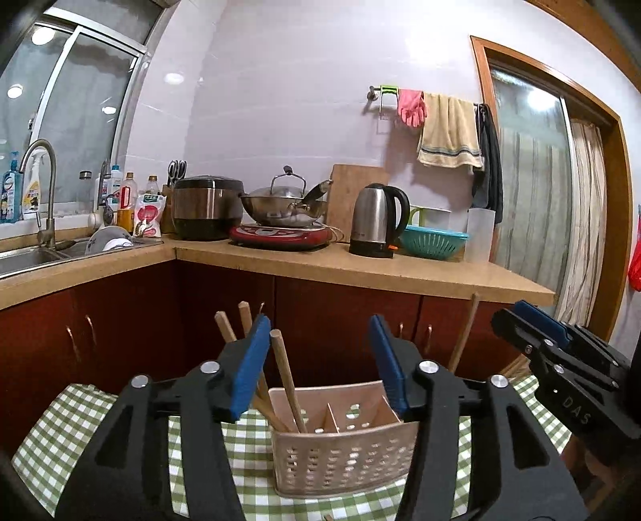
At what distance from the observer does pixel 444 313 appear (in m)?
0.54

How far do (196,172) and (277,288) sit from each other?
1.06 metres

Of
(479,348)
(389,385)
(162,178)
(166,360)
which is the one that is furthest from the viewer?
(162,178)

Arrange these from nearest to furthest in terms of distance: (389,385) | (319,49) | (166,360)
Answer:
(389,385) → (166,360) → (319,49)

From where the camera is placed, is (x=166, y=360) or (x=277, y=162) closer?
(x=166, y=360)

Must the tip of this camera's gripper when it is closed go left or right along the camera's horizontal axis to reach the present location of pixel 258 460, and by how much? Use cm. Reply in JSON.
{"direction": "left", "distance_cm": 8.2}

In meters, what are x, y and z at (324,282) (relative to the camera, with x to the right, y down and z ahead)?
(0.010, 0.056, 0.590)

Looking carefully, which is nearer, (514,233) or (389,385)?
(389,385)

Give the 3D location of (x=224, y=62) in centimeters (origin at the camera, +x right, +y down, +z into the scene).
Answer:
(-61.7, -126.2, 112.1)

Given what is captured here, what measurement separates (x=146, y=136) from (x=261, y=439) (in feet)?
4.64

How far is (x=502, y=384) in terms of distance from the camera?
0.202ft

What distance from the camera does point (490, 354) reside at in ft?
1.73

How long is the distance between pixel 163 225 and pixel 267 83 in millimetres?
923

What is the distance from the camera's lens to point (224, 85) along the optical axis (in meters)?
1.15

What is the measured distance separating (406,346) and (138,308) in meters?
0.71

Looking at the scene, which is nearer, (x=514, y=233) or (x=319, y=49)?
(x=319, y=49)

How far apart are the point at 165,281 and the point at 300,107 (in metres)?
1.01

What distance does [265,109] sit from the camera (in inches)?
43.97

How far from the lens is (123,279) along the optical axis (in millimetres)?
487

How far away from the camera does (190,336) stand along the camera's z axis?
0.73 m

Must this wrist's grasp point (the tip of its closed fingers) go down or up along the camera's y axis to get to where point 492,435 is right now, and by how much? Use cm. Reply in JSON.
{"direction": "down", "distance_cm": 1.7}

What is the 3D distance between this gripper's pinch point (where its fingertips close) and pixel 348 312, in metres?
0.47

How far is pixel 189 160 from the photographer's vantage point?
4.138ft

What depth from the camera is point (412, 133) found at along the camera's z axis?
98.6cm

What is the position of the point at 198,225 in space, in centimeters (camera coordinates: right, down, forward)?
(-42.5, -11.7, 78.5)

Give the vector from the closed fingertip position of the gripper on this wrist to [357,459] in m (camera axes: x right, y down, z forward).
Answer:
(0.035, 0.156, 0.046)

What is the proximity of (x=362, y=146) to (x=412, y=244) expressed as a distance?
0.53m
